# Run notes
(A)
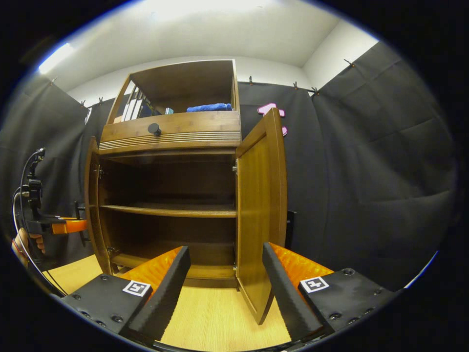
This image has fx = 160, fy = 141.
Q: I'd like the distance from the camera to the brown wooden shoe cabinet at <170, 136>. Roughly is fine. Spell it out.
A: forty-nine centimetres
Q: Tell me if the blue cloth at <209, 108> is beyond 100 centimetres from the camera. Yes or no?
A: no
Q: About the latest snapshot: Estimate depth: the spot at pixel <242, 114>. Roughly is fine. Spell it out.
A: one hundred two centimetres
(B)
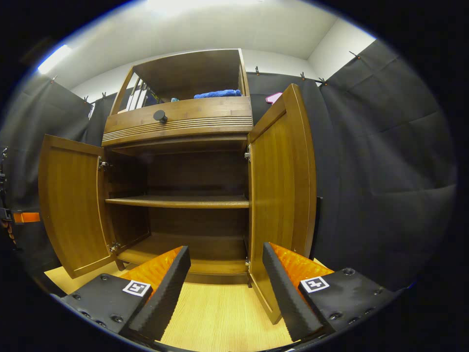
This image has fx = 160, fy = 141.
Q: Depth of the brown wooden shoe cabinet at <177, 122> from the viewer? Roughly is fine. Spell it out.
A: forty-six centimetres
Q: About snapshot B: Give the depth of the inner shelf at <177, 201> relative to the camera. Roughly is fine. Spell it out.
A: fifty centimetres
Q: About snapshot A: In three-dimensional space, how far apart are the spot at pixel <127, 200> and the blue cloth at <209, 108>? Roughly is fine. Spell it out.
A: sixty-three centimetres
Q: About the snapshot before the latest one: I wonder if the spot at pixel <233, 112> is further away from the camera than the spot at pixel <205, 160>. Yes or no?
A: no
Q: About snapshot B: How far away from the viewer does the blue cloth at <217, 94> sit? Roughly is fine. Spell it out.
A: fifty-one centimetres
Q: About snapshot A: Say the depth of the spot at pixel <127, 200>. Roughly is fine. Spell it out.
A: sixty-five centimetres
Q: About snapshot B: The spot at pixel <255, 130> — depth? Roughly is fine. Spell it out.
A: thirty-nine centimetres
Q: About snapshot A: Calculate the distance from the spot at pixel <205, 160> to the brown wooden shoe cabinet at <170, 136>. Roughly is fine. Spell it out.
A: twenty-two centimetres
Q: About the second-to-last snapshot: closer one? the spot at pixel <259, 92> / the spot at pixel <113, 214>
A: the spot at pixel <113, 214>
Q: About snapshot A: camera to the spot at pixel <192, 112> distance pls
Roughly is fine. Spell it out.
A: fifty-two centimetres
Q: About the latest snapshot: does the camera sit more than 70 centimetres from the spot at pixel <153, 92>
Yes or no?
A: yes
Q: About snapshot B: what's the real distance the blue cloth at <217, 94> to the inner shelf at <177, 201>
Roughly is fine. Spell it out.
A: forty-seven centimetres
